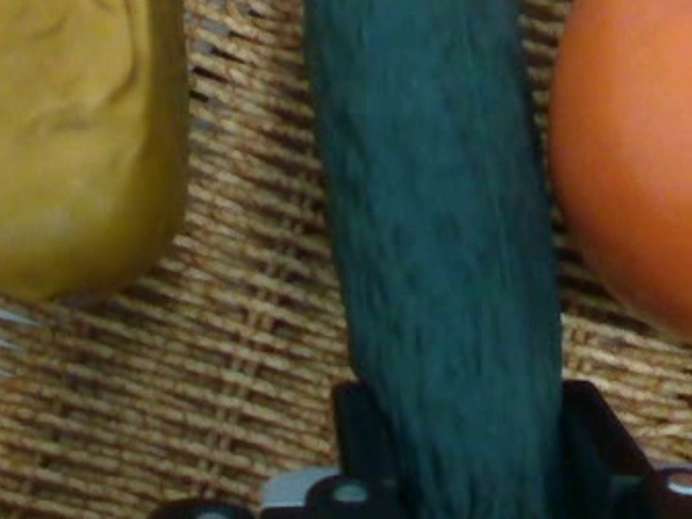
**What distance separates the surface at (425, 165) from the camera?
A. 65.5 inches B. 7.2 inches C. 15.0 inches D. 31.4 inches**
B

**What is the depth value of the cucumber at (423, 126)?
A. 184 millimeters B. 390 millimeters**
A

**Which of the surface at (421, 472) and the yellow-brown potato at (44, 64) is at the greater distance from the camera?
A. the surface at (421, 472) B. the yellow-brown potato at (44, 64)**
B

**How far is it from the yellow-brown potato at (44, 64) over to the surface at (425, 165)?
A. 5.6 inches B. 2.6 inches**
B

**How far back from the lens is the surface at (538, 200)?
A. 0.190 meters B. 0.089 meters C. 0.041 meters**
A

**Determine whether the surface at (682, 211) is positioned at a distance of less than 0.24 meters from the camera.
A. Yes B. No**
A

